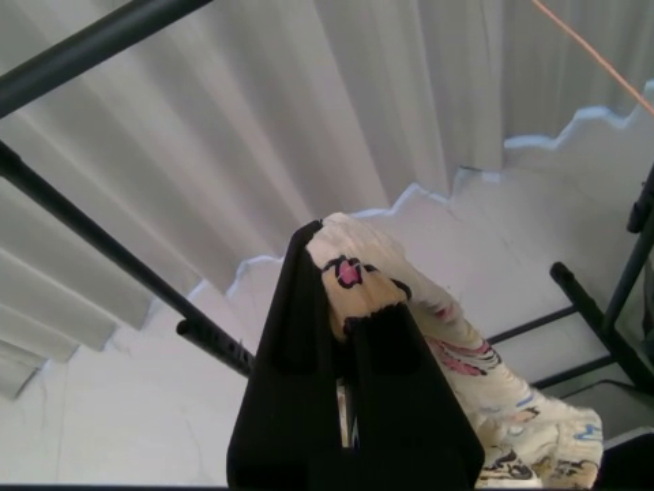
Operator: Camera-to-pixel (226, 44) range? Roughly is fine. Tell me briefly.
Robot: Its depth is about 96 centimeters.
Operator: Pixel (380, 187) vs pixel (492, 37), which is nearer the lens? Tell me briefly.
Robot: Pixel (492, 37), by the look of it.
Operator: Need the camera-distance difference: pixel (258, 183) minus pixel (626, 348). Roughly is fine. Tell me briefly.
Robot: It's 23 centimeters farther away.
